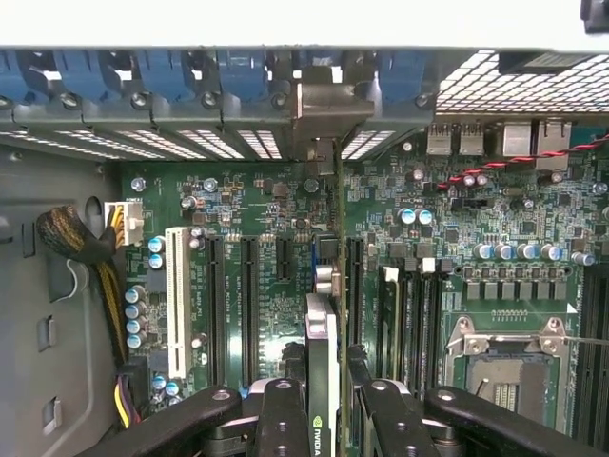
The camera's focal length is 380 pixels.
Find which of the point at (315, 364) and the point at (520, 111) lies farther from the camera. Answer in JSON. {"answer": "point at (520, 111)"}
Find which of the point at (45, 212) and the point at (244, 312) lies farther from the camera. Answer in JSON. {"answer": "point at (244, 312)"}
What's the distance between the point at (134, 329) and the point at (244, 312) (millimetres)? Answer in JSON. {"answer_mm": 64}
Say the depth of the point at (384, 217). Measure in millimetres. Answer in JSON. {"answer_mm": 220}
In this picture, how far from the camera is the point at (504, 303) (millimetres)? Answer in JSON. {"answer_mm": 224}
